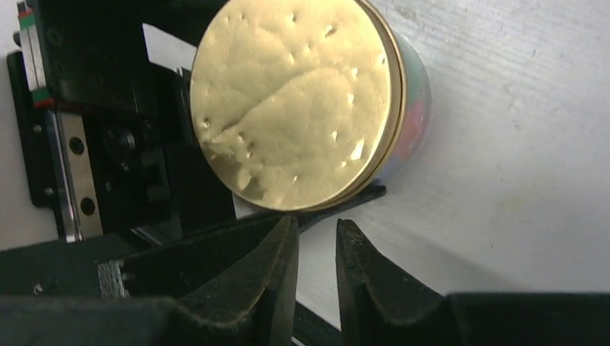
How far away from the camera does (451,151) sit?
0.609 ft

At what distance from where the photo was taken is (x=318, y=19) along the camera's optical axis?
138mm

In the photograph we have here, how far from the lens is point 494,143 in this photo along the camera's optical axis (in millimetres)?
177

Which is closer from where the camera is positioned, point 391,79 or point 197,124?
point 391,79

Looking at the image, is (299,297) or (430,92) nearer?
(430,92)

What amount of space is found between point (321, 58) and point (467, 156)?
0.086 m

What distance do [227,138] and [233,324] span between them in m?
0.108

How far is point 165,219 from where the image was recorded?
0.175m

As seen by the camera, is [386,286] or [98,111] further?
[98,111]

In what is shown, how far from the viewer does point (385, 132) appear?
0.133 m

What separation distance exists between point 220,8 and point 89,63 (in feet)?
0.161

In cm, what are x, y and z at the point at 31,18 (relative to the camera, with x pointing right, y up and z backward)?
(-8.3, 4.7, -13.0)

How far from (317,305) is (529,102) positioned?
14.3cm

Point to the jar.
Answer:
(412, 107)

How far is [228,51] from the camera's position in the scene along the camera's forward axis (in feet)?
0.507

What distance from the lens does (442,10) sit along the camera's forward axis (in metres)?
0.183

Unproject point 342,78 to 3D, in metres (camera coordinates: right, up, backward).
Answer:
(0.012, 0.031, -0.135)

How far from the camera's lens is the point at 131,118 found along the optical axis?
15.9 centimetres
